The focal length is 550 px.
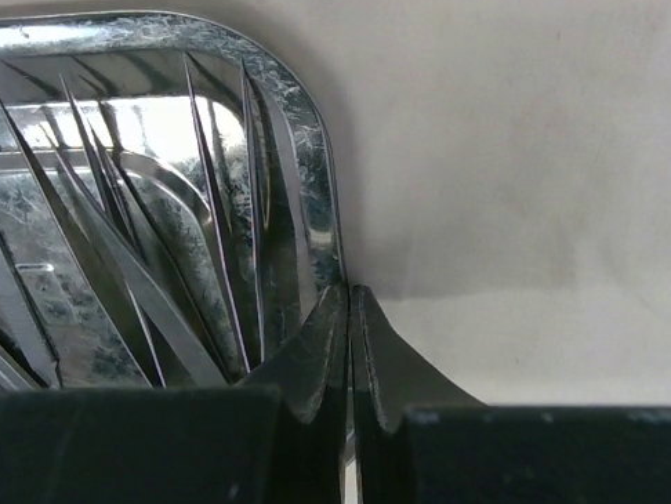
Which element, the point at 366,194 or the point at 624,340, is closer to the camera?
the point at 366,194

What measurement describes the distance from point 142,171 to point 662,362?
0.16 m

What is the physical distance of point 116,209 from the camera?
0.454 feet

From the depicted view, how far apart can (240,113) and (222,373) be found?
7.8cm

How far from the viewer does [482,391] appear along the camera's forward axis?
0.579 feet

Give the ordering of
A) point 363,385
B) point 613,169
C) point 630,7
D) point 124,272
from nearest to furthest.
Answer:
1. point 363,385
2. point 630,7
3. point 613,169
4. point 124,272

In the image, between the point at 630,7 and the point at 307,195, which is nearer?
the point at 630,7

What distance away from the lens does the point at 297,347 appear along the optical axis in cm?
9.9

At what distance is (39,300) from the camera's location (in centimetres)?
15.5

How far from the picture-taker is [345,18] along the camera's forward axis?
4.37 inches

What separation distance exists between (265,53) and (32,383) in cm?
12.5

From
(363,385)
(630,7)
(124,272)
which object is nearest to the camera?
(363,385)

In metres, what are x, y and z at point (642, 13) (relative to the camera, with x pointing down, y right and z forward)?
(-0.048, 0.061, 0.103)

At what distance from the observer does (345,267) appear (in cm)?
15.1

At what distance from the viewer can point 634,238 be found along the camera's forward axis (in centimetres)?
13.5

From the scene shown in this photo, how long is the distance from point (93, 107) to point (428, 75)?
7.7 centimetres

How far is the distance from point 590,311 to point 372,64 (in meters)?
0.09

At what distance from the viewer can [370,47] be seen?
0.11 meters

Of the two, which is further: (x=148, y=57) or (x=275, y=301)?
(x=275, y=301)

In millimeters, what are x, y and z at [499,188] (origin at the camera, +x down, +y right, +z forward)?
(-16, 40, 131)

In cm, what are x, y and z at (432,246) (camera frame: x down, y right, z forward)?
(-0.2, 2.6, 14.4)

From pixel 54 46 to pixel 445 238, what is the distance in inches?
4.02

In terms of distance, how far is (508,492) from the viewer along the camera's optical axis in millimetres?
30
